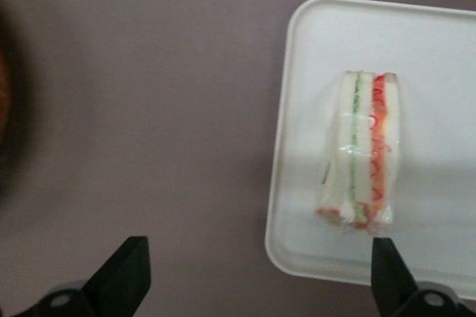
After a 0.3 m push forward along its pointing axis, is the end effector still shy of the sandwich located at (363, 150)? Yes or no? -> No
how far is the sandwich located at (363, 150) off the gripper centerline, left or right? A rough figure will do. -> Right 7 cm
